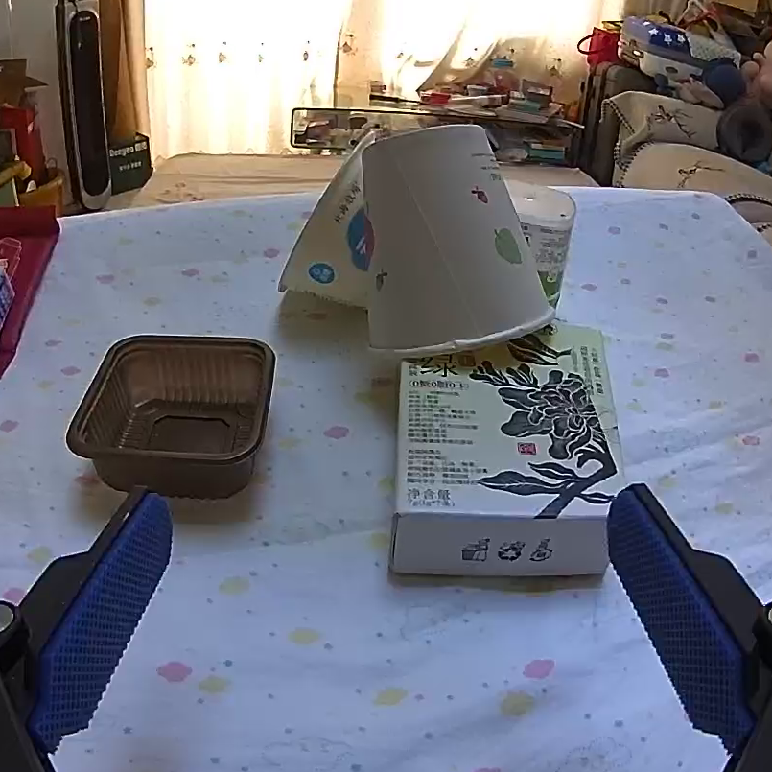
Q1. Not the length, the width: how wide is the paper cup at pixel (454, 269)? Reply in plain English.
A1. That'd be about 58 millimetres.

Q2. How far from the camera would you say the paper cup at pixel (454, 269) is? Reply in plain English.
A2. The paper cup at pixel (454, 269) sits about 216 millimetres away.

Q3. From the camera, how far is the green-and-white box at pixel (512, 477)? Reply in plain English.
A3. Roughly 173 millimetres.

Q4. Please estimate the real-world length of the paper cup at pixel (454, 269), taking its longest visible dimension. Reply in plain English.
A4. Around 85 millimetres long.

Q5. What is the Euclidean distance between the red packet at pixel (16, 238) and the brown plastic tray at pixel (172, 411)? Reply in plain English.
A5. Estimated: 182 millimetres.

